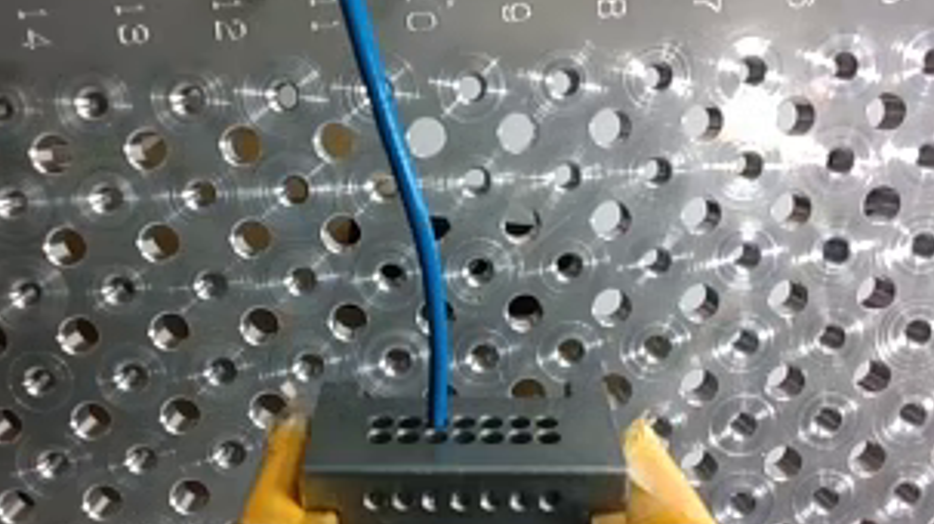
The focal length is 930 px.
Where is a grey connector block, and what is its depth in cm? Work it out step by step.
Location: (497, 482)
Edges: (303, 465), (624, 474)
Size in the image = √((624 − 303)² + (474 − 465)²) = 321 px
Actual size ≈ 4.3 cm
Depth = focal length × actual size / size in the image = 930 × 4.3 / 321 = 12.5 cm
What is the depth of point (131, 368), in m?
0.21
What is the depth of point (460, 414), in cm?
13.5
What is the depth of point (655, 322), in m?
0.21
